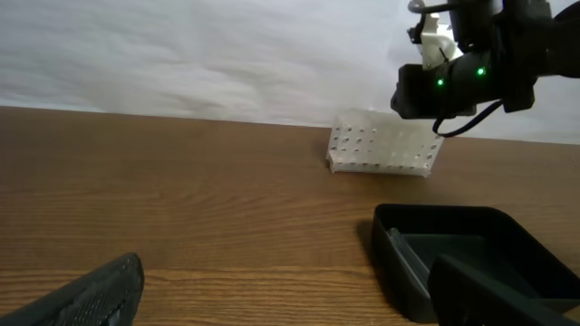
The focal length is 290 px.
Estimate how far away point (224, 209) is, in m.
0.379
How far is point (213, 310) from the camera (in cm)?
26.1
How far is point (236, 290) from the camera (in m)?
0.281
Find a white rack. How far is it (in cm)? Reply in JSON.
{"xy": [385, 144], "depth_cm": 48.5}
